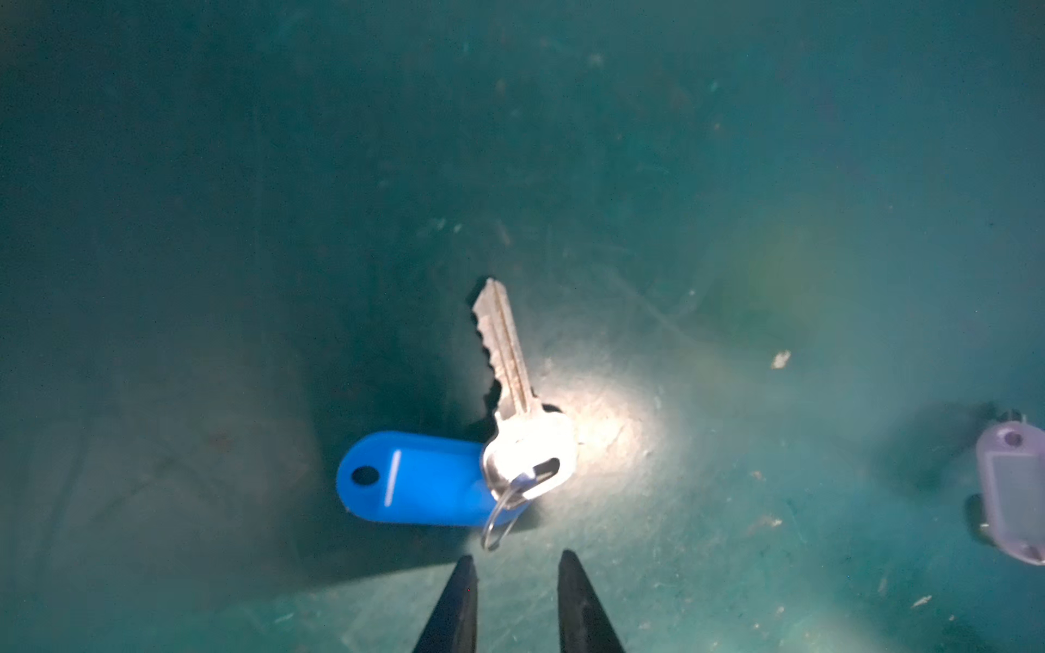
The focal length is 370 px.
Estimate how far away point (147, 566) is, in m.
0.078
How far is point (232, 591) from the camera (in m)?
0.085
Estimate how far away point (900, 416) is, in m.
0.130
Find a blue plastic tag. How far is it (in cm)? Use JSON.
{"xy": [408, 479], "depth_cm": 8.4}
